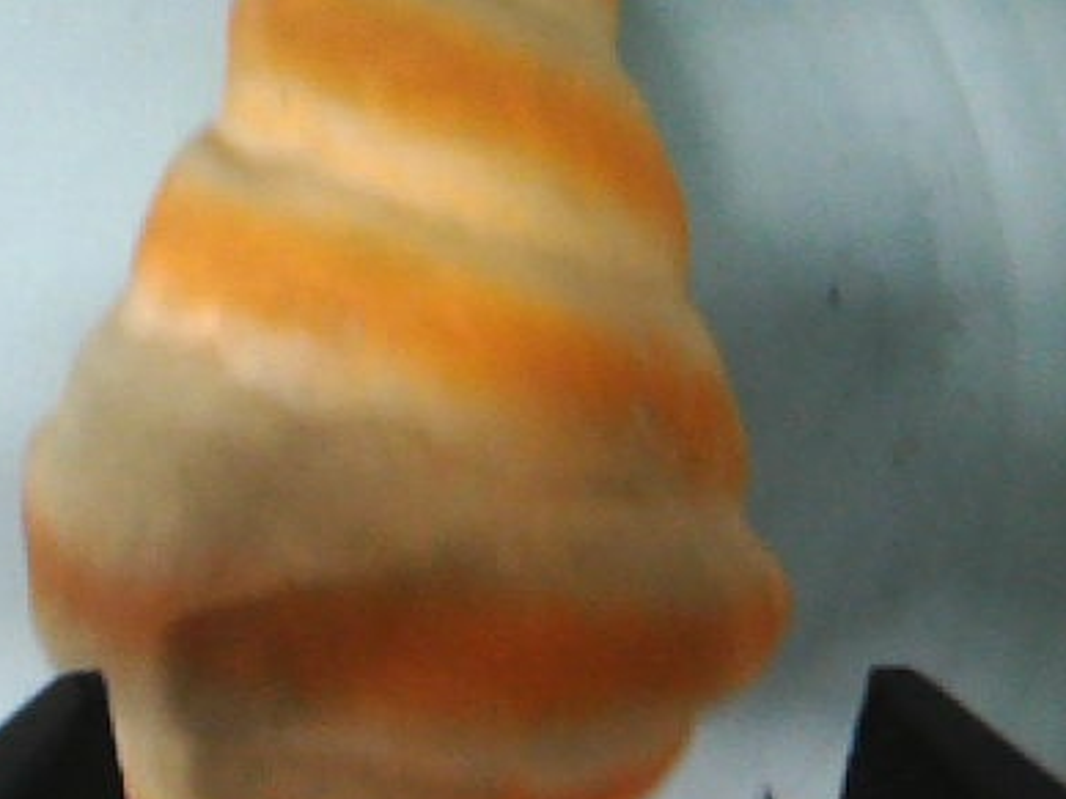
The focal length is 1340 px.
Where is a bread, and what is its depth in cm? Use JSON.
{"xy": [402, 558], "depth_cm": 12.8}
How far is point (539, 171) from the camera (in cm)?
14.2
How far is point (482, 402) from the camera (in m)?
0.132
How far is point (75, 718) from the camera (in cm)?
10.4
